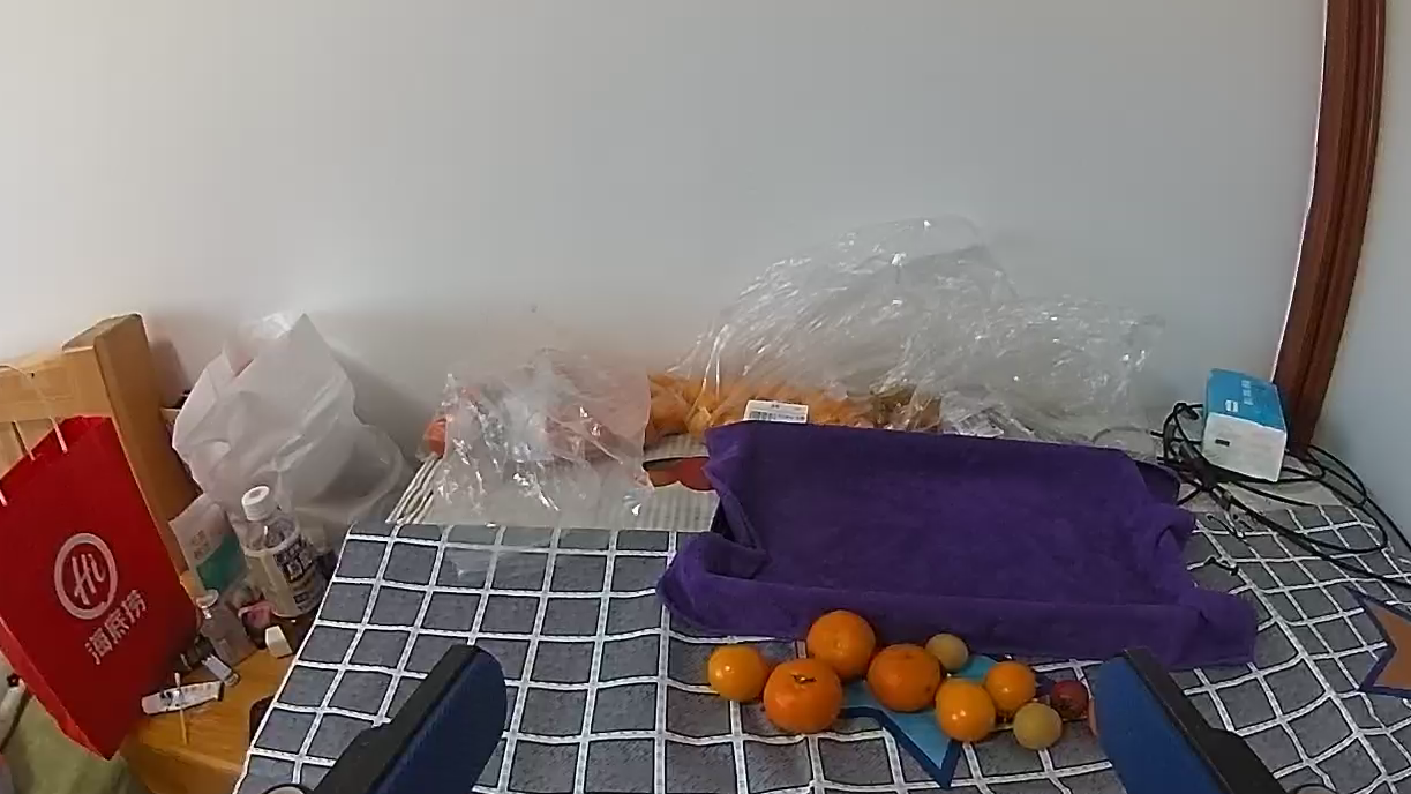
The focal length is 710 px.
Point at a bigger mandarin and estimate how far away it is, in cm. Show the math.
Position in the image: (802, 697)
Opposite edges: (763, 696), (842, 696)
Apparent span = 842 - 763 = 79 px
Physical span ~ 4.2 cm
Distance from the camera = focal length * physical span / apparent span = 710 * 4.2 / 79 = 37.7 cm
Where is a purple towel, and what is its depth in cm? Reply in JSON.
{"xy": [1040, 552], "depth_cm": 49.6}
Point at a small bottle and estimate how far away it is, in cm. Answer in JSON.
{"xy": [283, 562], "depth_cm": 47.4}
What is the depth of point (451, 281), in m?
0.643
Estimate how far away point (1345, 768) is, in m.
0.300
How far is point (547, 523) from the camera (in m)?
0.496
